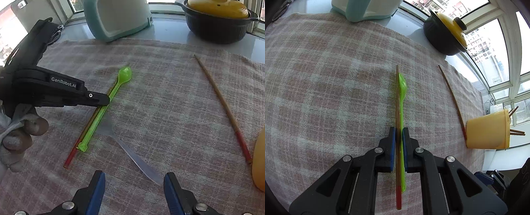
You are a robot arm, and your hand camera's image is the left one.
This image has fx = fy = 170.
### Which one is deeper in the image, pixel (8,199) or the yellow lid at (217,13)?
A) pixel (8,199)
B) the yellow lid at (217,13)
B

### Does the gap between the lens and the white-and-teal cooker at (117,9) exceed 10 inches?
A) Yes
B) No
A

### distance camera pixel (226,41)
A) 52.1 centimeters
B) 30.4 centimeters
B

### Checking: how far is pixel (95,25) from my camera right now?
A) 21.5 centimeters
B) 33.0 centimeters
B

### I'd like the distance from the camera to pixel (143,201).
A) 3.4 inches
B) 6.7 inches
B

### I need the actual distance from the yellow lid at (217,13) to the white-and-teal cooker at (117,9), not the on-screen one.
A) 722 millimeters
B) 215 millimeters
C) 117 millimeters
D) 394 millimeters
B

